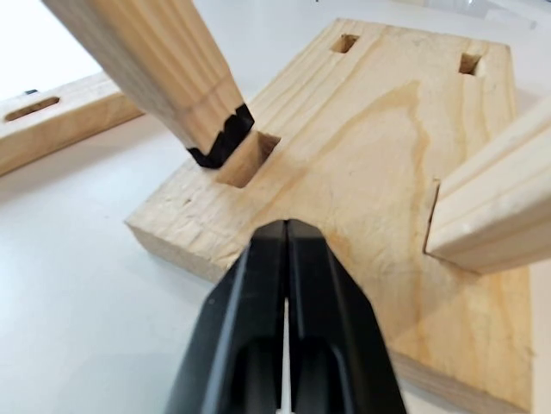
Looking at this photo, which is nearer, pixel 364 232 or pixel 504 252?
pixel 504 252

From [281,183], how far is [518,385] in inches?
3.98

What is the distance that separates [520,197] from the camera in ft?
0.200

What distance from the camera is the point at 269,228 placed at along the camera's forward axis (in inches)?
3.53

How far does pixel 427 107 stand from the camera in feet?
0.467

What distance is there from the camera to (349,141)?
129mm

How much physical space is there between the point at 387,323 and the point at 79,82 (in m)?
0.218

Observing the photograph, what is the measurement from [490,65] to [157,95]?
20.1 cm

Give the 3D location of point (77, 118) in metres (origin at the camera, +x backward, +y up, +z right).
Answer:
(-0.152, 0.058, -0.118)

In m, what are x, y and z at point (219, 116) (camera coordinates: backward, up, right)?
(-0.113, 0.044, -0.026)

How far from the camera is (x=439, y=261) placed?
92mm

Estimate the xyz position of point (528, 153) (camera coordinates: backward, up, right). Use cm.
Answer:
(-6.3, 1.6, 6.1)

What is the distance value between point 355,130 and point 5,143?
182 mm

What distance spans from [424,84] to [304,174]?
10.3 cm

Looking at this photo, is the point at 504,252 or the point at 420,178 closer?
the point at 504,252

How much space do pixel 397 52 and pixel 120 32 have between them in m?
0.178

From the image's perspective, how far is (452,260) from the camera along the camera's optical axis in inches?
3.54

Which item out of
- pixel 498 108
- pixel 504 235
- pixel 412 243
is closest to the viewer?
pixel 504 235

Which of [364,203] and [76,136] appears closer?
[364,203]

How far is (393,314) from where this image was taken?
0.084m

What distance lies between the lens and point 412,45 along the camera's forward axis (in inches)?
7.30

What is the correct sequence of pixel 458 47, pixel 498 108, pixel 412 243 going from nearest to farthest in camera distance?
pixel 412 243 < pixel 498 108 < pixel 458 47

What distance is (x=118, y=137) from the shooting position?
0.160 m
